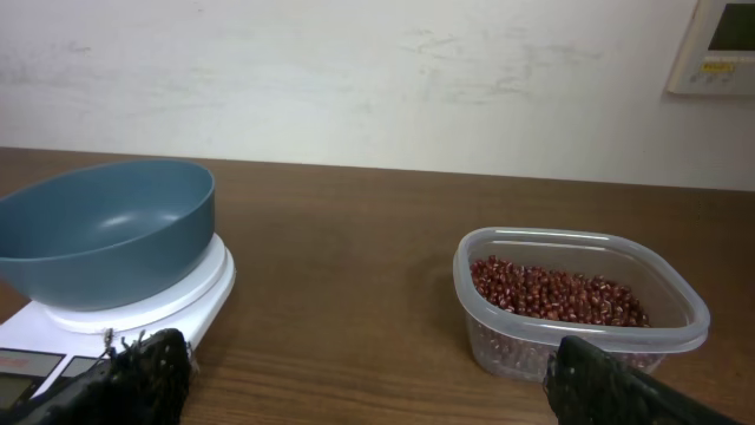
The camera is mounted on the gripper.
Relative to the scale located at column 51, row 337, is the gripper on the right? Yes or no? yes
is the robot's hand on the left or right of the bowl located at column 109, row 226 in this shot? right
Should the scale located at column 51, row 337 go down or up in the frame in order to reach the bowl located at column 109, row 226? up
